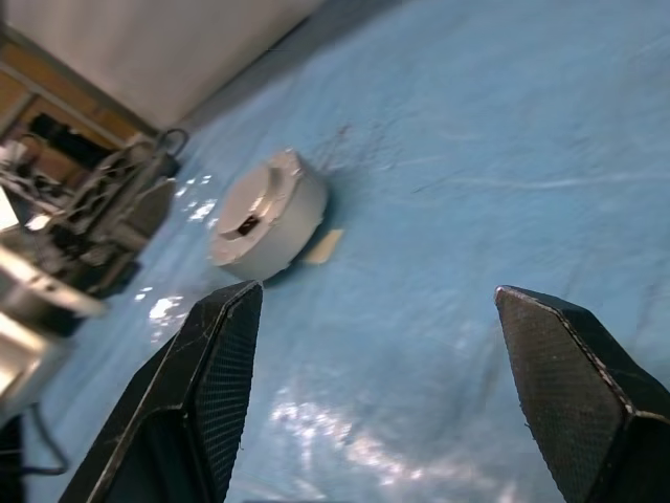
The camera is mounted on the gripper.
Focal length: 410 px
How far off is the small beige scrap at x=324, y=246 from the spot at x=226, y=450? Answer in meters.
I get 0.191 meters.
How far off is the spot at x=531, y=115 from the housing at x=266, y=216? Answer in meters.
I get 0.156 meters.
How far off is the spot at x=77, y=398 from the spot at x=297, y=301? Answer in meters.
I get 0.346 meters.
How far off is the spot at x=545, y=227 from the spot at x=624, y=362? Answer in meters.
I get 0.102 meters.
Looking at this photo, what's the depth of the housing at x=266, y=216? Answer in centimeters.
The depth is 26.0 centimeters.
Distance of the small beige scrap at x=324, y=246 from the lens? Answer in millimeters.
Close to 260 millimeters.
